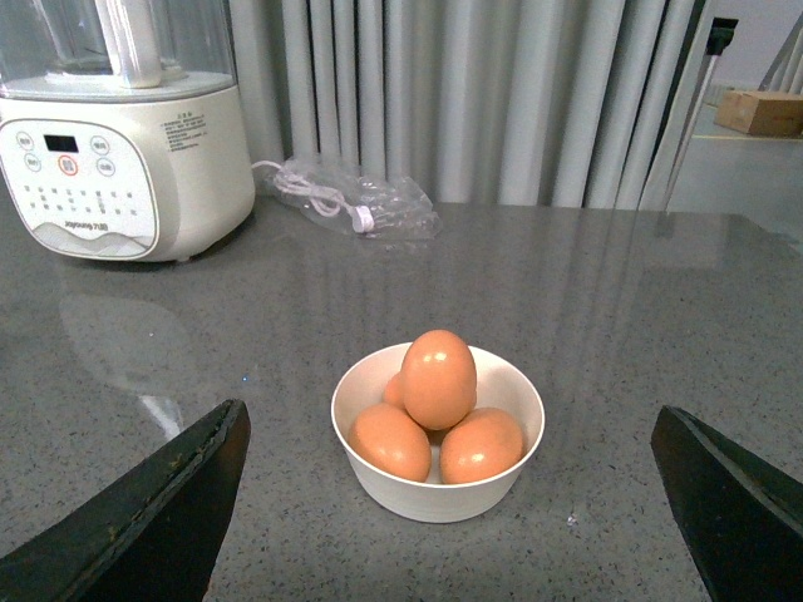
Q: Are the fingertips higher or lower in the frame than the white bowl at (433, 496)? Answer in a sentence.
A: The fingertips are higher in the frame.
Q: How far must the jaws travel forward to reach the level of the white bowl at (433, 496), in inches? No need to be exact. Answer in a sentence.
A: The axial distance from the jaws to the white bowl at (433, 496) is 3 in.
